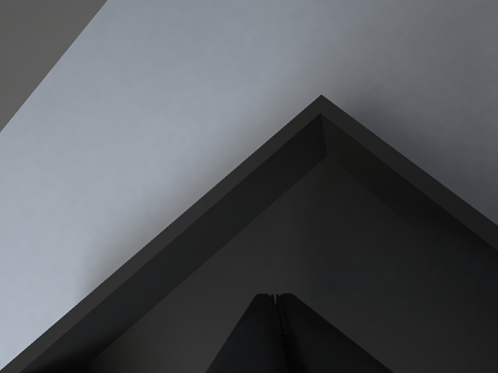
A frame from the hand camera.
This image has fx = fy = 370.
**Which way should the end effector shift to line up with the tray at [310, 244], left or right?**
Right

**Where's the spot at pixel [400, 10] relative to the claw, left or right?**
Right

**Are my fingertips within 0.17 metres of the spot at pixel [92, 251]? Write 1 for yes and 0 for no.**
1

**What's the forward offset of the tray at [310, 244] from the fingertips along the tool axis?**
3.3 centimetres

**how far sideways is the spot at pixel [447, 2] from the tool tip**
Right 8.9 centimetres

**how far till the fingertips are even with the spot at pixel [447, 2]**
7.9 centimetres

